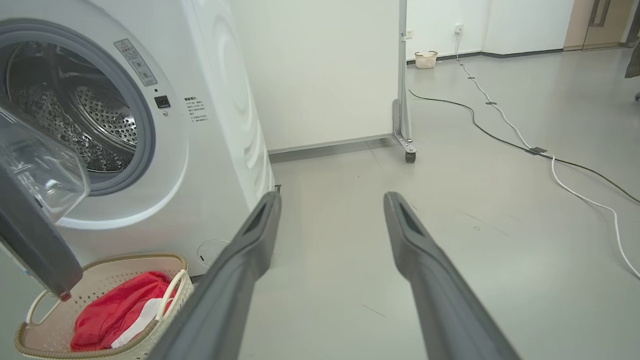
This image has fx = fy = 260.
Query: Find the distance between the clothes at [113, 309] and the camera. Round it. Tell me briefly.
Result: It's roughly 57 cm from the lens.
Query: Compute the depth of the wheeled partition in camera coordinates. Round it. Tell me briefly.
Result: Around 117 cm.
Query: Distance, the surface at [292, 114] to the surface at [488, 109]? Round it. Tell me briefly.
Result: Estimated: 129 cm.
